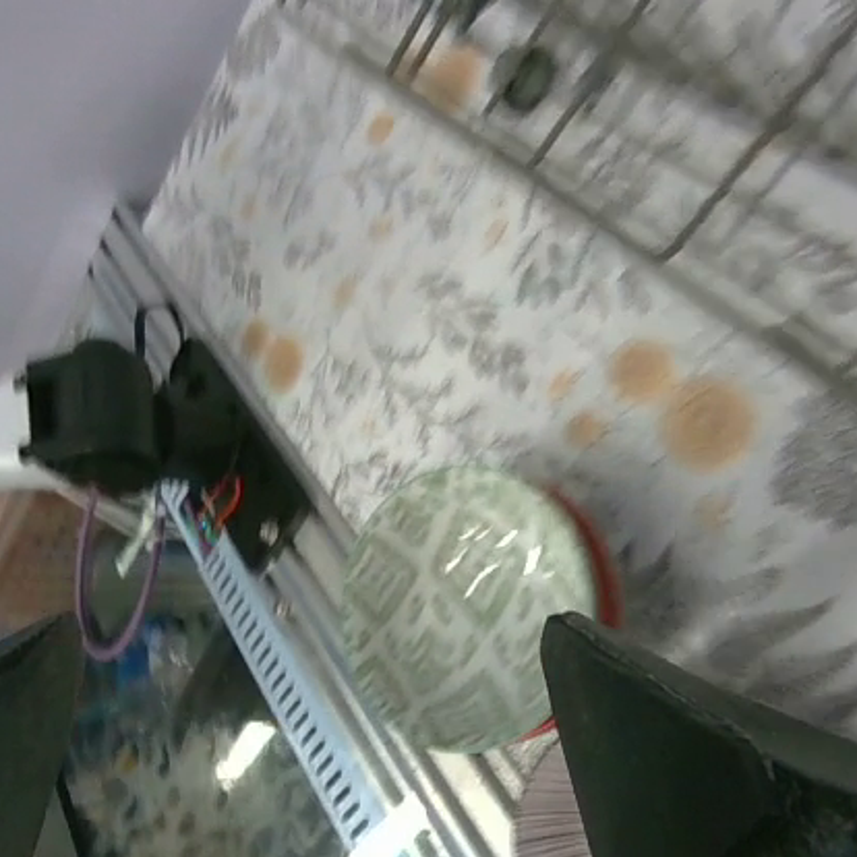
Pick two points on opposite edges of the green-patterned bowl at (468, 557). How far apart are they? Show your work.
Physical size ≈ 11.8 cm
Opposite edges: (406, 734), (518, 480)
Size in the image = √((518 − 406)² + (734 − 480)²) = 278 px
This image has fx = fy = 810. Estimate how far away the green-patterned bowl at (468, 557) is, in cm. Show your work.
Depth = focal length × physical size / size in the image = 810 × 11.8 / 278 = 34.4 cm
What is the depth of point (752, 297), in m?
0.345
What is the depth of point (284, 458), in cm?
55.5
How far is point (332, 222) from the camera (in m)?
0.542
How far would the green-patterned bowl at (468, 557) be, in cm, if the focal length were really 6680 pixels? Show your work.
Depth = focal length × physical size / size in the image = 6680 × 11.8 / 278 = 283.5 cm
